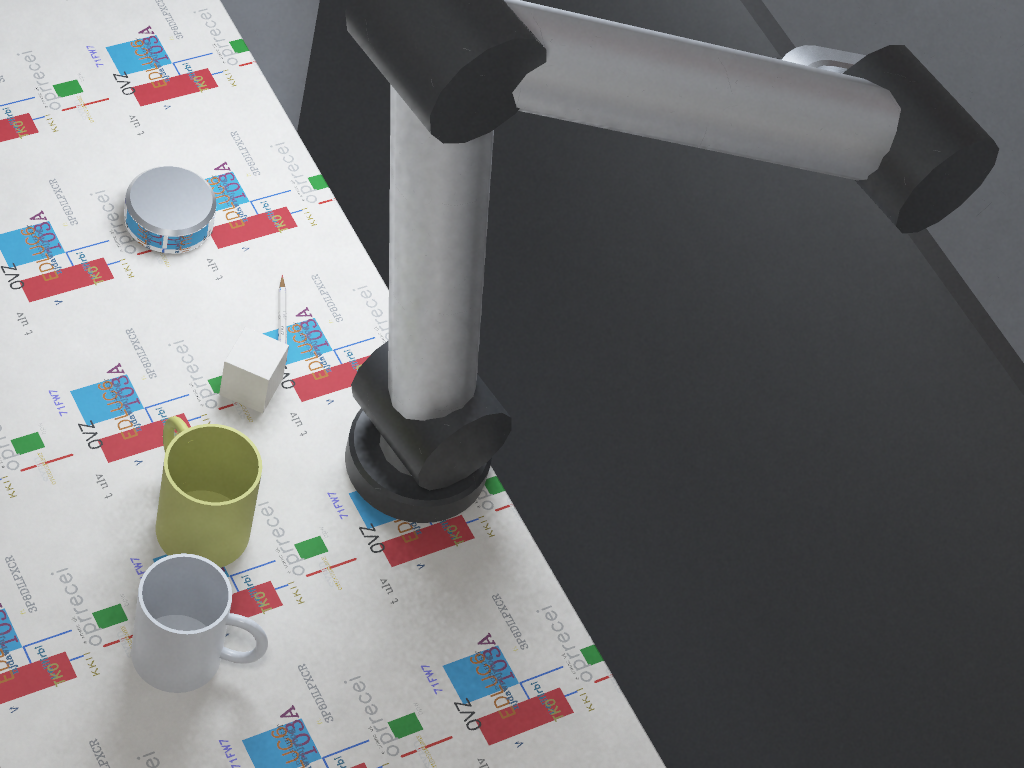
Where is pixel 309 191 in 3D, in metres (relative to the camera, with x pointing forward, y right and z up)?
(2.418, -0.197, 0.187)

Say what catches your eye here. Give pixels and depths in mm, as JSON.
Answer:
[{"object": "block", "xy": [253, 370], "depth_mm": 2217}, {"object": "can", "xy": [169, 209], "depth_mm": 2328}]

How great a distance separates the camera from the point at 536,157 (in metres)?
2.77

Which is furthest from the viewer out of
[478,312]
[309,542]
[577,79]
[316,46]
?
[316,46]

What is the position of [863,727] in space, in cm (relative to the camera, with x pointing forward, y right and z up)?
(248.6, 35.1, -34.3)

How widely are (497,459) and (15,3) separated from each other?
0.91m

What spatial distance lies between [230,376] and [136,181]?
236 millimetres

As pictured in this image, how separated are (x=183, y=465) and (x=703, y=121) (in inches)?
23.75

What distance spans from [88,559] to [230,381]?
21.4 centimetres

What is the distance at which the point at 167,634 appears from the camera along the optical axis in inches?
78.78

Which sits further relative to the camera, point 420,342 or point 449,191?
point 420,342

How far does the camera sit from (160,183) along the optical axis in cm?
234.4

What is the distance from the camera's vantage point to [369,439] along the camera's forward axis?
7.277 feet

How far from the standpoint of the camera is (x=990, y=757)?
7.524ft

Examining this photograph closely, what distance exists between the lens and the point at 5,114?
2404 mm

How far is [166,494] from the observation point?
209.2 cm

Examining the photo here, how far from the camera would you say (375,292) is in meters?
2.36

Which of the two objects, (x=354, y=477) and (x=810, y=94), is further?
(x=354, y=477)
